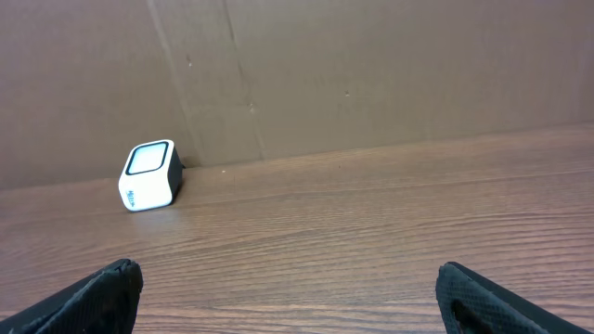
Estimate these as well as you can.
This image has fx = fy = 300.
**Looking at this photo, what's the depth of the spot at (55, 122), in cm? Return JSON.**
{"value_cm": 69.1}

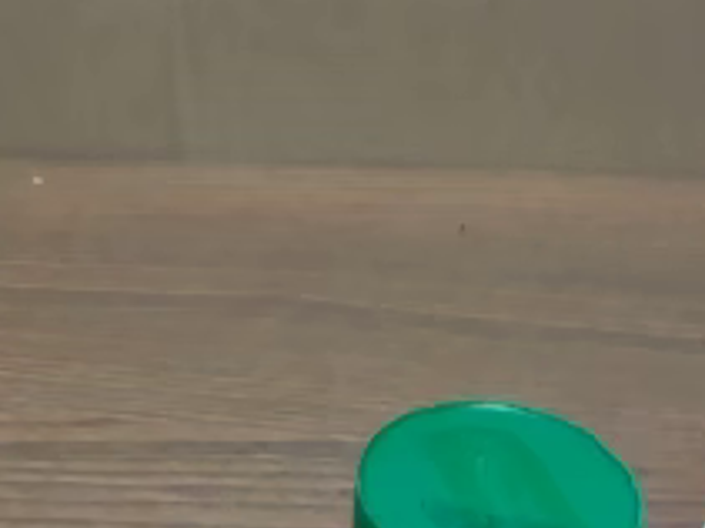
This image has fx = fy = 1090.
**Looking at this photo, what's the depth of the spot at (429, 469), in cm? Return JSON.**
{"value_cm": 27.0}

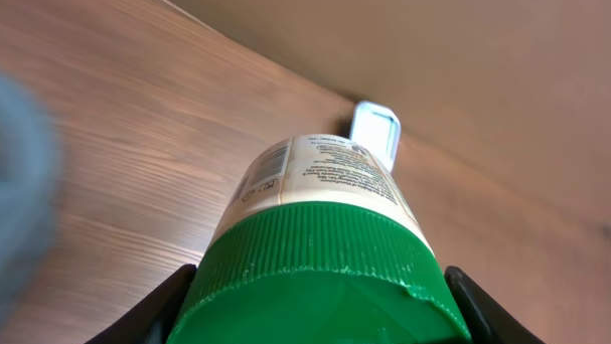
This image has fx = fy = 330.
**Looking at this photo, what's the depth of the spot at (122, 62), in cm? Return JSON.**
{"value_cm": 51.4}

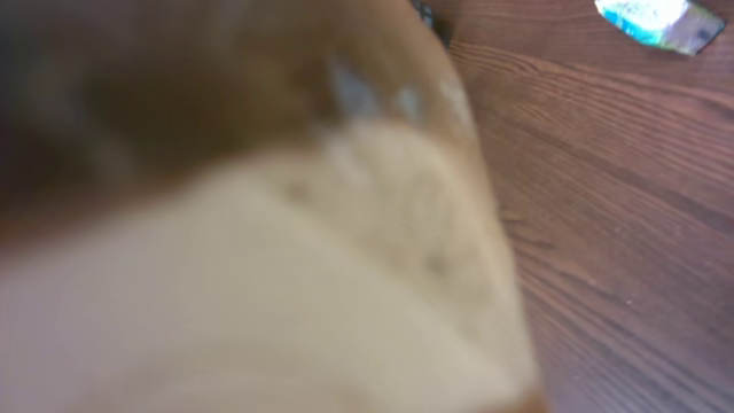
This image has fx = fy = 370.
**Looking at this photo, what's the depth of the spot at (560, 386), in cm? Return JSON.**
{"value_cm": 32.8}

